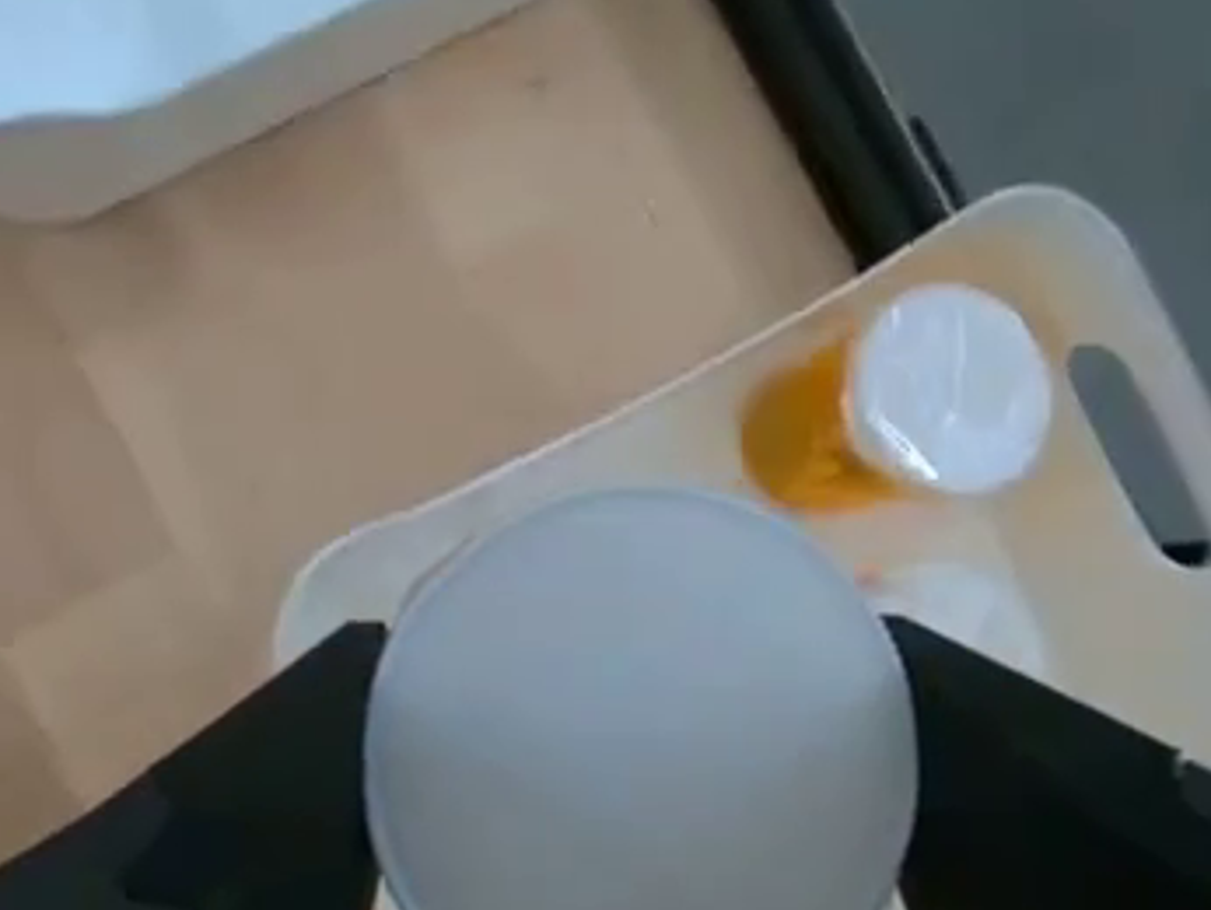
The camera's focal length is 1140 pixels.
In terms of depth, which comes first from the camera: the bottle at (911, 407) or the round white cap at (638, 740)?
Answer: The round white cap
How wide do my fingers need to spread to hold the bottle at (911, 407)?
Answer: 1.5 in
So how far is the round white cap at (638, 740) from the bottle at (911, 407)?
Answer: 6.4 in
